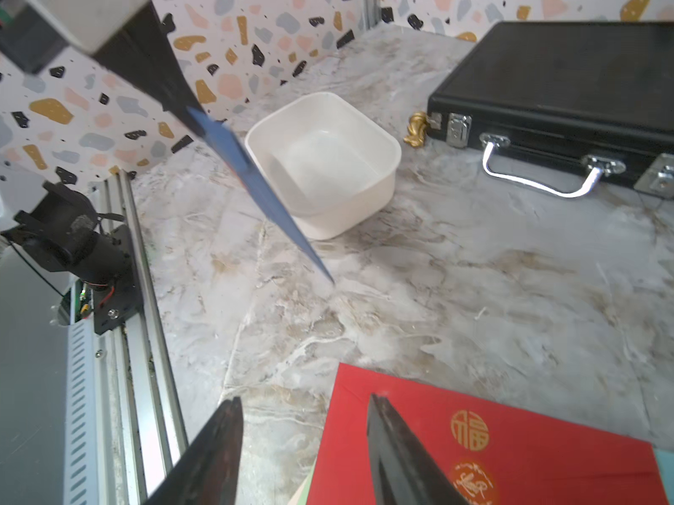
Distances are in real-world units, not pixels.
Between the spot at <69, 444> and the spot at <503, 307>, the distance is 48.5 cm.
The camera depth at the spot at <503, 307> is 29.5 cm.
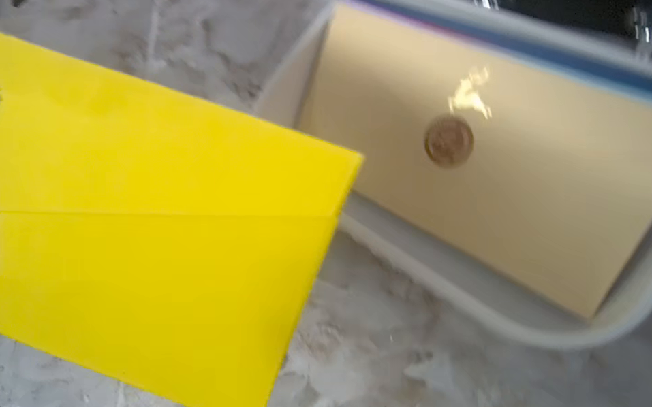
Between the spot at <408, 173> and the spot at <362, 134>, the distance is 4.1 cm.
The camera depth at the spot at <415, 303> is 30.7 cm.
